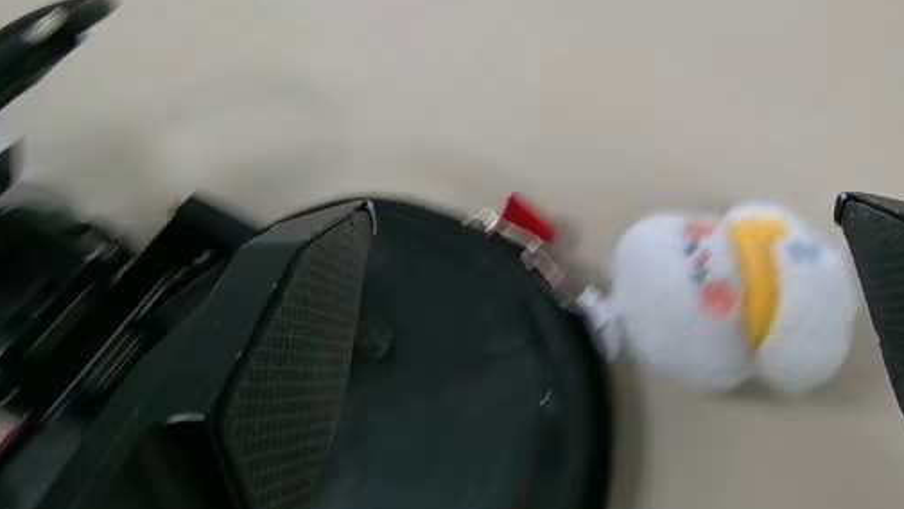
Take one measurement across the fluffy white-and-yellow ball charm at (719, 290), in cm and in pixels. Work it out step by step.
Real size ≈ 4.7 cm
Edges: (715, 390), (722, 216)
Size in the image = √((722 - 715)² + (390 - 216)²) = 174 px
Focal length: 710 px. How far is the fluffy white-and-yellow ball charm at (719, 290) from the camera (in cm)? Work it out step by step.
Distance = focal length × real size / size in the image = 710 × 4.7 / 174 = 19.2 cm
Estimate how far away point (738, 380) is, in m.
0.191
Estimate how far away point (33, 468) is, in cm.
18.6
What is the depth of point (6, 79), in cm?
18.1
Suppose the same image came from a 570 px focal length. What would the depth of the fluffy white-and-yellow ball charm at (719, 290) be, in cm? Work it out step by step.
Distance = focal length × real size / size in the image = 570 × 4.7 / 174 = 15.4 cm
